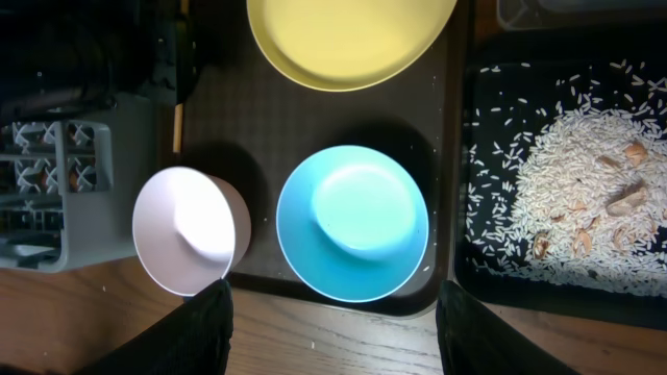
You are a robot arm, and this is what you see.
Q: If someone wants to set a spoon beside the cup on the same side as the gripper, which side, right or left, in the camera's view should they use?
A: right
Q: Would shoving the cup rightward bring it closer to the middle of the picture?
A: yes
